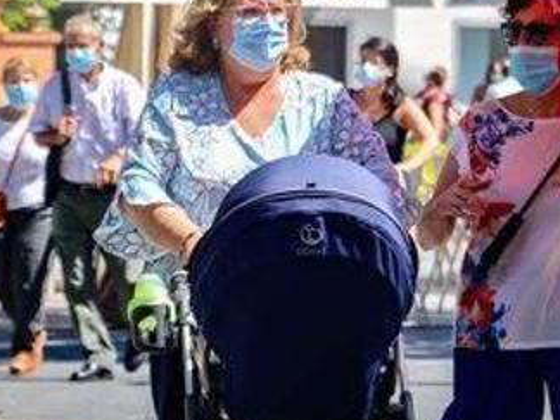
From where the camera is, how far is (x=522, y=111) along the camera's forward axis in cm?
1019

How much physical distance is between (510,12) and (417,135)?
13.5 meters

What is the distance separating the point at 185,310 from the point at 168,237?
0.39 meters

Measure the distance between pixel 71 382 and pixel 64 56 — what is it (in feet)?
6.28

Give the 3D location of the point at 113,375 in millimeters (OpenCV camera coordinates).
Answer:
(-862, 858, 21075)

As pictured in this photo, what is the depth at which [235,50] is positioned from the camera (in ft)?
32.7

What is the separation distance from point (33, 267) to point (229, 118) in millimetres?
11886

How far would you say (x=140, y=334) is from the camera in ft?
31.1

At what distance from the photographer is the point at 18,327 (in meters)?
21.6

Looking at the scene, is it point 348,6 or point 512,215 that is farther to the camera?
point 348,6

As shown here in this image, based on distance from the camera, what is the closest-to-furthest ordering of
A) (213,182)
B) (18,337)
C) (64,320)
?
(213,182), (18,337), (64,320)

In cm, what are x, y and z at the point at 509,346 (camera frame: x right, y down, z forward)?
(57, 34, 1015)

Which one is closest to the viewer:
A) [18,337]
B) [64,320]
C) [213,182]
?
[213,182]

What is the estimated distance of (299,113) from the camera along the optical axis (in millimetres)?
9997

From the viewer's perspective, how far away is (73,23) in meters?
21.7

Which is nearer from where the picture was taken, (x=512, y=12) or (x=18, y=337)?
(x=512, y=12)

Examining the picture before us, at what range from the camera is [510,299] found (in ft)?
33.3

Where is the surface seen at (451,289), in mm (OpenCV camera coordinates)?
(1270, 587, 30160)

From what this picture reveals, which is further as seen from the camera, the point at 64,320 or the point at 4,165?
the point at 64,320

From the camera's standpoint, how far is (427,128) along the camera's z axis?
23.1 m

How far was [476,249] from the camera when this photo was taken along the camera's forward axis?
33.7ft

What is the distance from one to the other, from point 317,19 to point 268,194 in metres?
47.8

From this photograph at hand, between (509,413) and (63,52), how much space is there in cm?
1210
